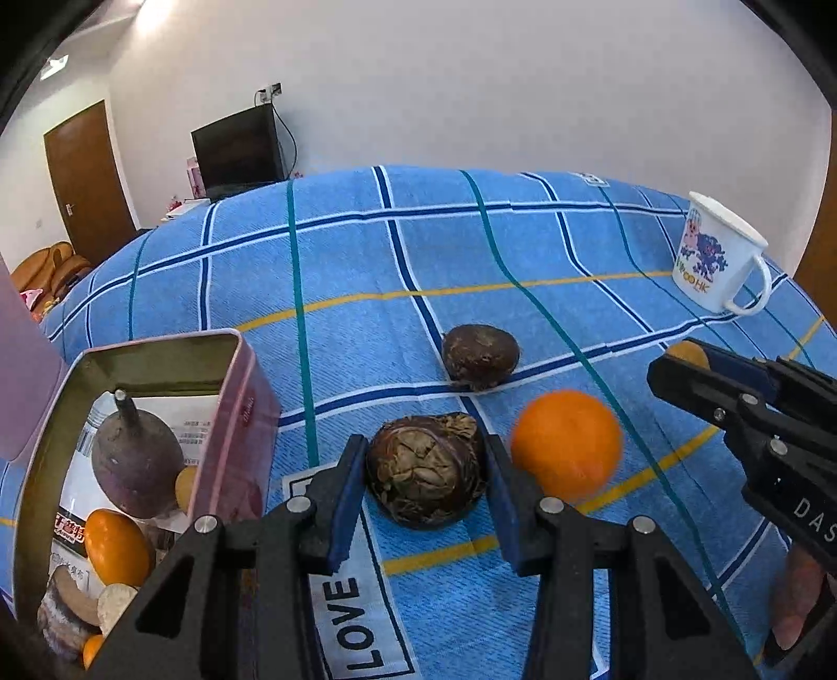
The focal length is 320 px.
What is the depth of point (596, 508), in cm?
11.4
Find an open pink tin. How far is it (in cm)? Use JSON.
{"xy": [246, 398], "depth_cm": 11.7}
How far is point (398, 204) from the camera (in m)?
0.24
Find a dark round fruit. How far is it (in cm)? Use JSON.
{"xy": [480, 356], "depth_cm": 15.0}
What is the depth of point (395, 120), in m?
1.04
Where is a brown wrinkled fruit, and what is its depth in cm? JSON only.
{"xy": [424, 487], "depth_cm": 9.3}
